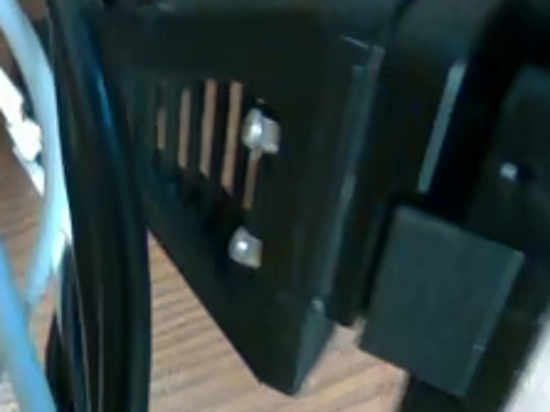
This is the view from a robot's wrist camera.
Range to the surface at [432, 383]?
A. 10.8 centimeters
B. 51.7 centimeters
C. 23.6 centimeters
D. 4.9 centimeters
A
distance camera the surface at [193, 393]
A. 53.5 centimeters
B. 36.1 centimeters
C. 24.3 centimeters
C
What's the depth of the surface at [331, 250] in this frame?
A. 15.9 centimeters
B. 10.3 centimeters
B
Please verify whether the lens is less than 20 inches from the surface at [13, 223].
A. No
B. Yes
B
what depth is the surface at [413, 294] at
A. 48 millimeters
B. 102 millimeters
B
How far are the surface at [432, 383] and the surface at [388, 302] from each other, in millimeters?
13 millimeters.
